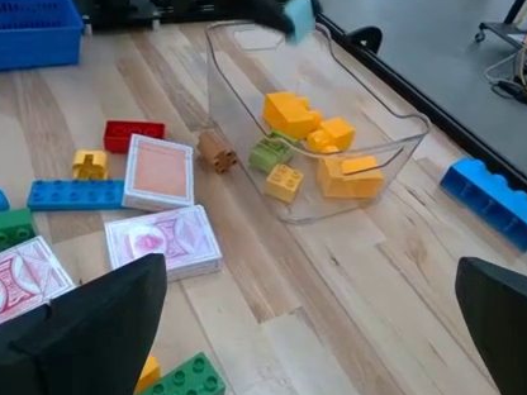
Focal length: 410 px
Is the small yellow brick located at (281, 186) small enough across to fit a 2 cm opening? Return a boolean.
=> false
